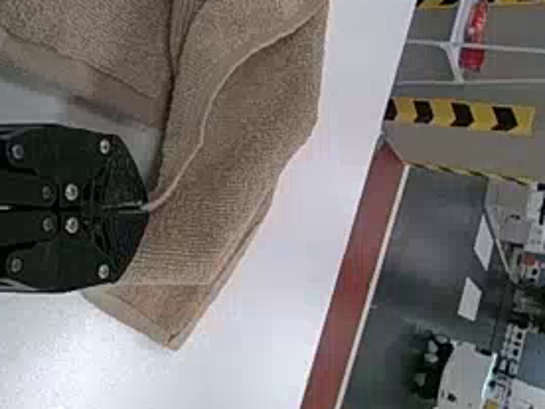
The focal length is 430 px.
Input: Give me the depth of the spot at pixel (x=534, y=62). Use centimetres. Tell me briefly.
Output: The z-distance from the camera to the spot at pixel (x=534, y=62) is 187.4 centimetres.
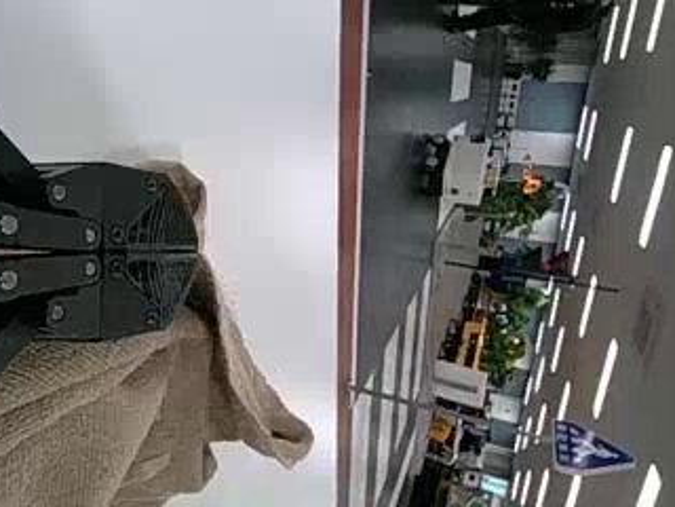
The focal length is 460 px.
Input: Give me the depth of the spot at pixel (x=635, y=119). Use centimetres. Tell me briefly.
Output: The z-distance from the camera to the spot at pixel (x=635, y=119) is 696.4 centimetres.
